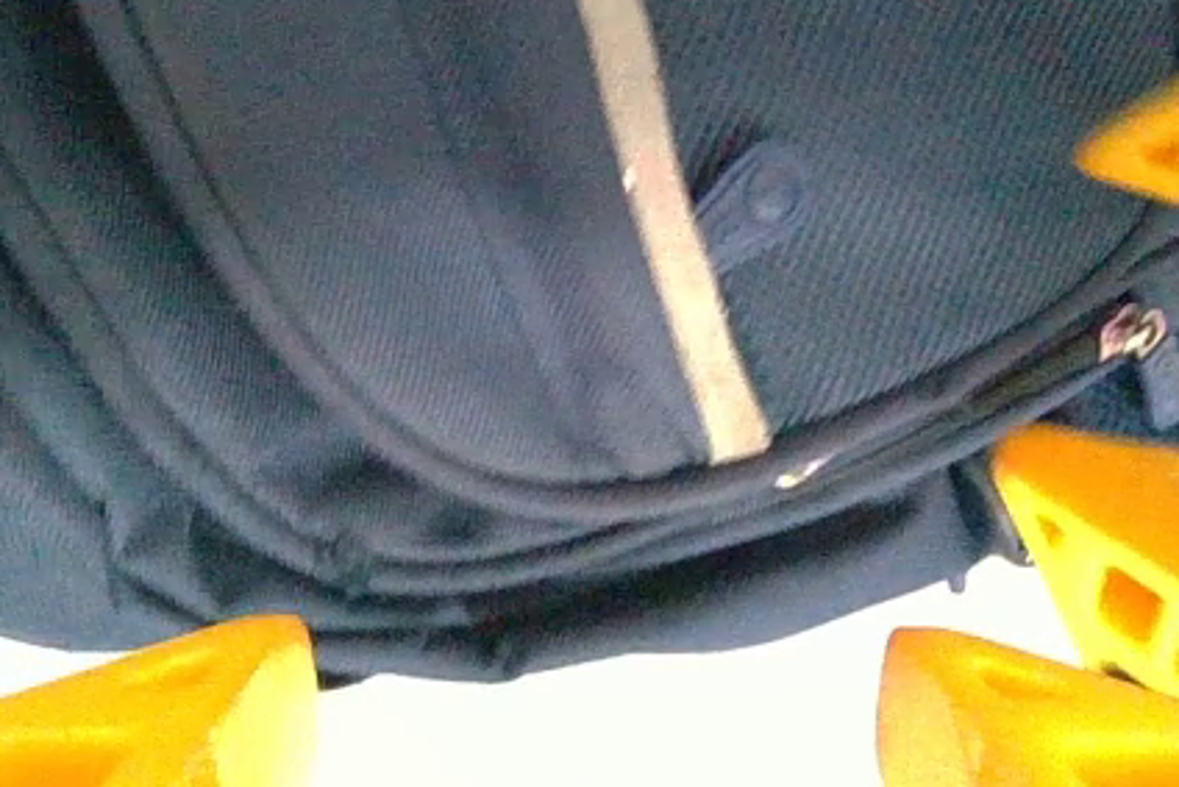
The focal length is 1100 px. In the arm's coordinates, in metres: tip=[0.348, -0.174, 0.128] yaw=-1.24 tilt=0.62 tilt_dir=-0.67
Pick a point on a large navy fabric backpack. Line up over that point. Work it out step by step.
Large navy fabric backpack: pixel (404, 118)
Spot straight below the gripper: (365, 486)
Error right in the picture ≈ 0.003 m
Error up in the picture ≈ 0.048 m
Picture right, in the arm's axes = (cos(yaw), sin(yaw)) = (cos(-1.24), sin(-1.24)) = (0.325, -0.946)
Picture up, in the arm's axes = (-sin(yaw), cos(yaw)) = (0.946, 0.325)
Move = error right * picture right + error up * picture up = 0.003 * (0.325, -0.946) + 0.048 * (0.946, 0.325) = (0.046, 0.013) m
Target = tip + move = (0.348, -0.174) + (0.046, 0.013) = (0.394, -0.161) m
Distance to move = sqrt(0.046^2 + 0.013^2) = 0.048 m
Lined up before moving (within 0.02 m)? 0.048 >= 0.02, so no
